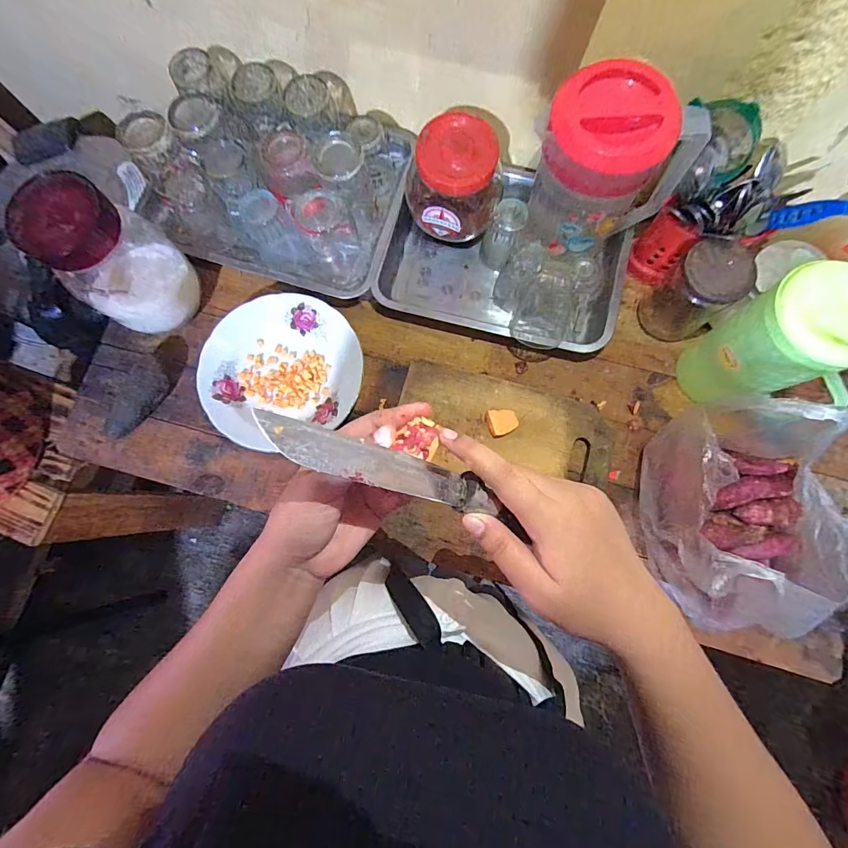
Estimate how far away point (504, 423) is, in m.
0.56
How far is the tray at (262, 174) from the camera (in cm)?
60.7
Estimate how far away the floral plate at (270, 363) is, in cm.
59.3
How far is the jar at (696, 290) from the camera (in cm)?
54.7
